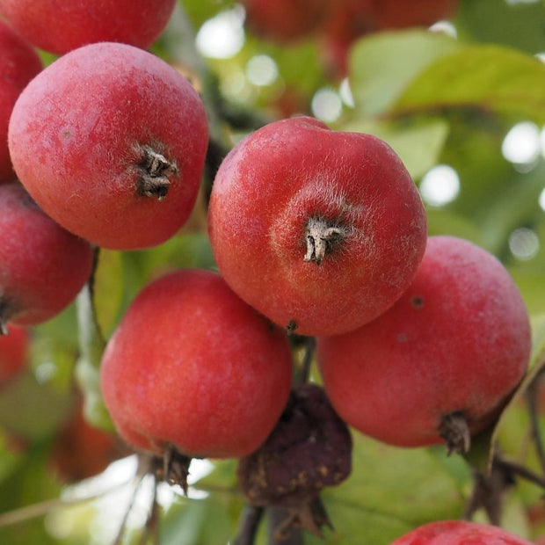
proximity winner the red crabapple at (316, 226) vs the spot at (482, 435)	the red crabapple at (316, 226)
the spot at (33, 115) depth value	187 millimetres
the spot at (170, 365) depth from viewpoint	205 millimetres
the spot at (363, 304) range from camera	187 millimetres
